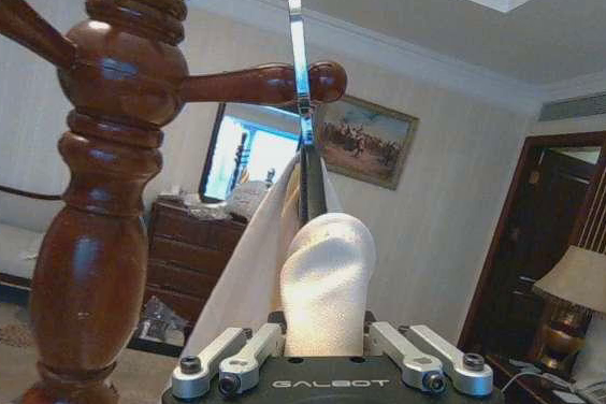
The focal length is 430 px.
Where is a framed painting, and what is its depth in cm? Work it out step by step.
Pixel: (363, 136)
Edges: (349, 175), (372, 104)
Size in the image = √((372 - 349)² + (175 - 104)²) = 75 px
Real size ≈ 59.8 cm
Distance = focal length × real size / size in the image = 430 × 59.8 / 75 = 342.9 cm
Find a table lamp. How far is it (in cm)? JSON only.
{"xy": [580, 286], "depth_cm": 227.9}
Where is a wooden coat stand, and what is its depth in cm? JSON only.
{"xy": [123, 71], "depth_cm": 26.5}
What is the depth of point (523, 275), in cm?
343.5
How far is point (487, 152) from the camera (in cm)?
356.8
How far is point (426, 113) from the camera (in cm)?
345.4
